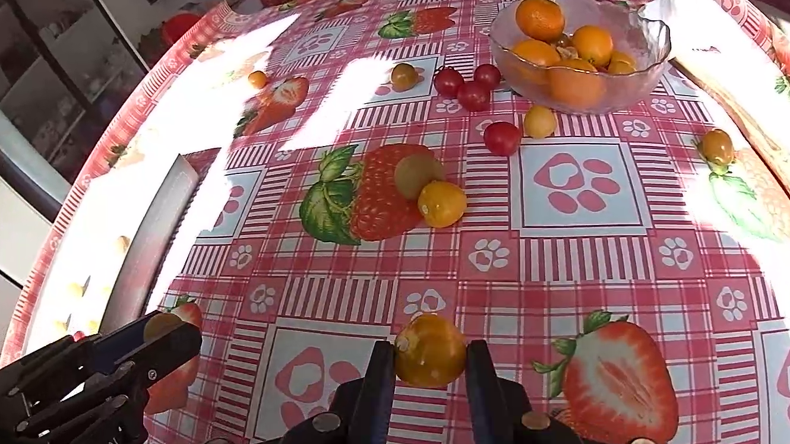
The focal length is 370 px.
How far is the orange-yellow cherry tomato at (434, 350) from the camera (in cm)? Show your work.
Actual size: about 2.2 cm
Endpoints: (394, 350), (465, 350)
Size in pixels = 465 - 394 = 71 px
Distance = focal length * actual size / size in pixels = 370 * 2.2 / 71 = 11.5 cm
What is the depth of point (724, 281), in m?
0.138
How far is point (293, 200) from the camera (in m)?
0.229
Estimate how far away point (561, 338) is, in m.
0.149
